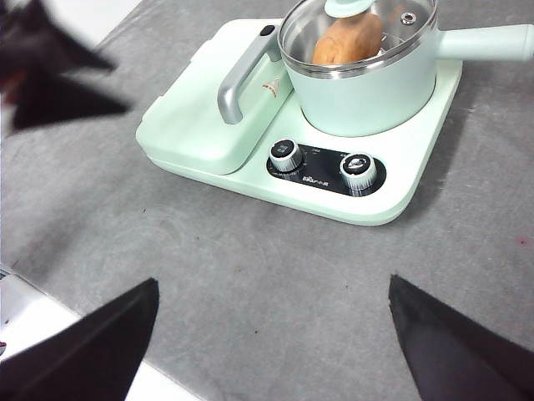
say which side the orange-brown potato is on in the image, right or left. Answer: Right.
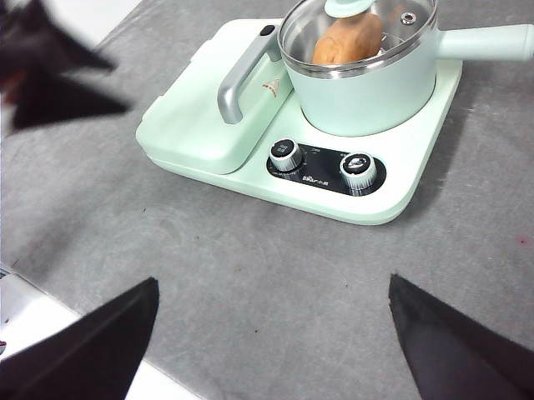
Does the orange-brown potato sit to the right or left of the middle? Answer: Right.
